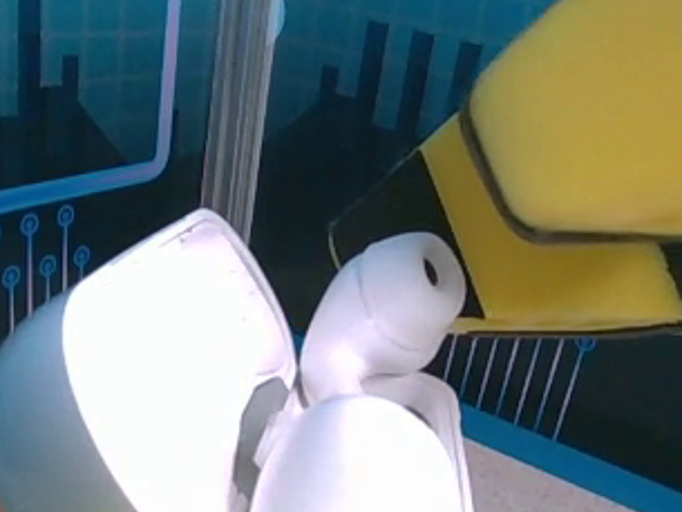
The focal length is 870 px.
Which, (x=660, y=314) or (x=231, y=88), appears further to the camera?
(x=231, y=88)

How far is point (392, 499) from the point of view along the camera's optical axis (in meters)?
0.065

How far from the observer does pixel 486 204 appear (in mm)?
142

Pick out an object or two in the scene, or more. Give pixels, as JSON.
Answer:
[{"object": "half-seated earbud", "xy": [385, 307]}]

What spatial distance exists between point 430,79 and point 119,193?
11.00 inches

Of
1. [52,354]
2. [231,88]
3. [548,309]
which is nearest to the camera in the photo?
[52,354]

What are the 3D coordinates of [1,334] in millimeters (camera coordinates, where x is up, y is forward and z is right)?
(-61, 675, -267)

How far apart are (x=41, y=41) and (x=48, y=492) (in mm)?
626

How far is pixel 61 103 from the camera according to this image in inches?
26.27

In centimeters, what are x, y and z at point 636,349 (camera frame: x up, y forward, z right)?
(-7.6, 69.8, 23.7)

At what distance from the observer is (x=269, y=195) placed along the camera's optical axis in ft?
2.781

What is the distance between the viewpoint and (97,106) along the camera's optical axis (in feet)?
2.296

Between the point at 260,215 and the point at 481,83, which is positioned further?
the point at 260,215

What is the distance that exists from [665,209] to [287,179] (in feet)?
2.513

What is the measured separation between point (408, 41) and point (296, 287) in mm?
257

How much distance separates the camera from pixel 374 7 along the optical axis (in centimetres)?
75.3

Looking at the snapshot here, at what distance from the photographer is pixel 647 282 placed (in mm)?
148

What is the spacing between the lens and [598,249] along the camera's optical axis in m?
0.146
